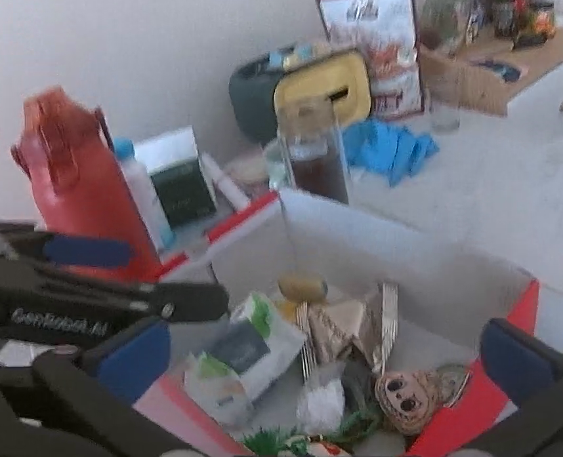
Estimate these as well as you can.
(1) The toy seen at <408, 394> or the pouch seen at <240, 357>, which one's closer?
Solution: The toy.
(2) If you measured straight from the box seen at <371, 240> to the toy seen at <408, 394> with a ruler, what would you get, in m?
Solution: 0.146 metres.
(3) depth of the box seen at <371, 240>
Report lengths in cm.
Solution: 43.0 centimetres.
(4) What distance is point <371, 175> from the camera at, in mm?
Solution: 687 millimetres.
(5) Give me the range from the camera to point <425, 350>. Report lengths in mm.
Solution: 415 millimetres.
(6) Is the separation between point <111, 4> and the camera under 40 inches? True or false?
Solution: True.
